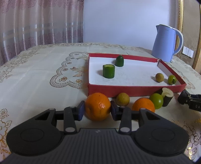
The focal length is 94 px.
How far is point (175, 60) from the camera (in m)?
0.553
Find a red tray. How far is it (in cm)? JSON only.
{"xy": [137, 90], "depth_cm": 18.5}
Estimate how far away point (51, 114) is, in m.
0.079
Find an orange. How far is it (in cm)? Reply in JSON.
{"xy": [98, 106], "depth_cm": 12.5}
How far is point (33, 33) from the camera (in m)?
0.612
